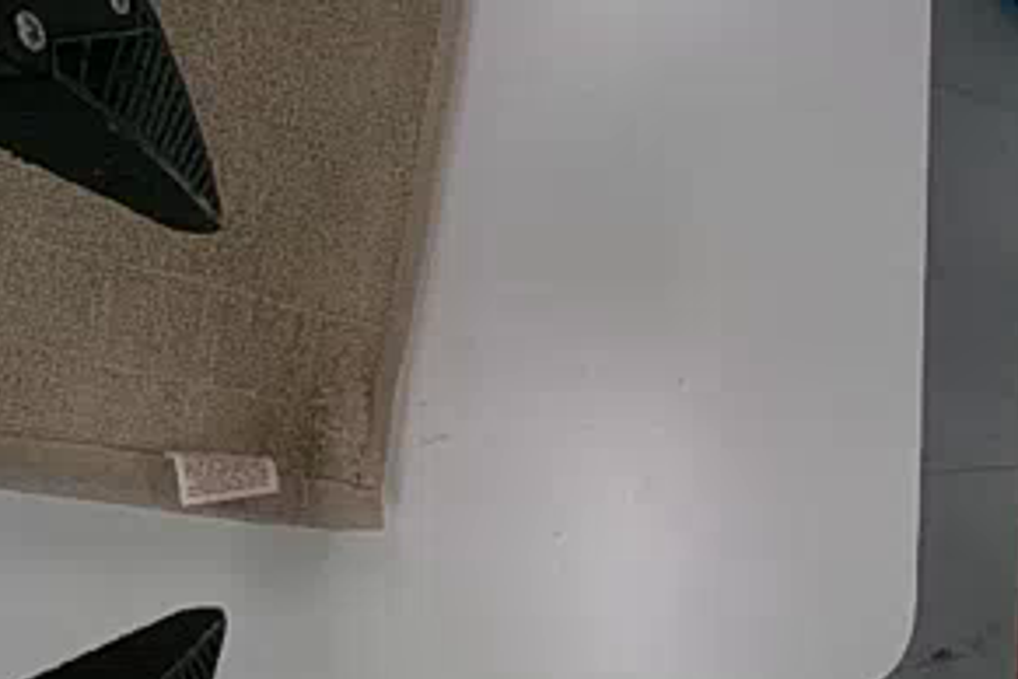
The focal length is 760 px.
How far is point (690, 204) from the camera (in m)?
0.327
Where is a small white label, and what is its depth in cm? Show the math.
Location: (229, 477)
Opposite edges: (176, 479), (278, 479)
Apparent size = 278 - 176 = 102 px
Real size ≈ 2.8 cm
Depth = focal length · real size / apparent size = 760 · 2.8 / 102 = 20.9 cm
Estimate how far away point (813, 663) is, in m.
0.373
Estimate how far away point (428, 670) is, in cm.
28.3
